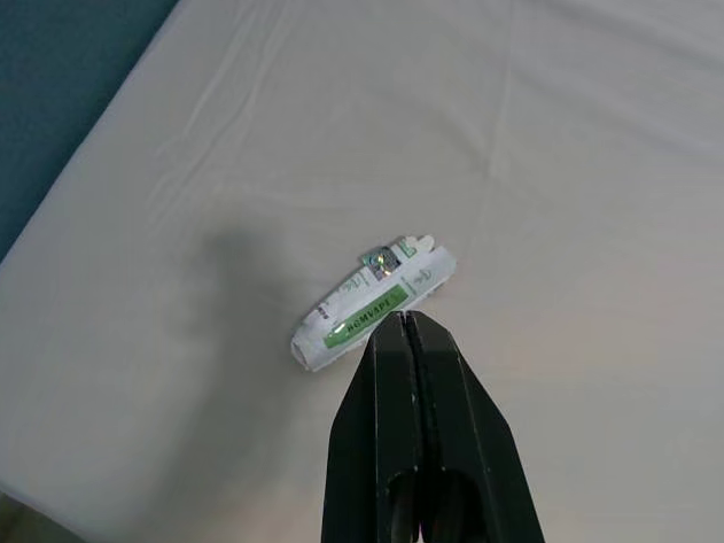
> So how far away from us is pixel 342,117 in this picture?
407 mm
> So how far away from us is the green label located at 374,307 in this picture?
319 mm
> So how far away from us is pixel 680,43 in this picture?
404 mm
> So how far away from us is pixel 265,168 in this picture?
393 mm
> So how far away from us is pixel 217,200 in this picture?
385 mm
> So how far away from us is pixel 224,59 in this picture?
451 mm
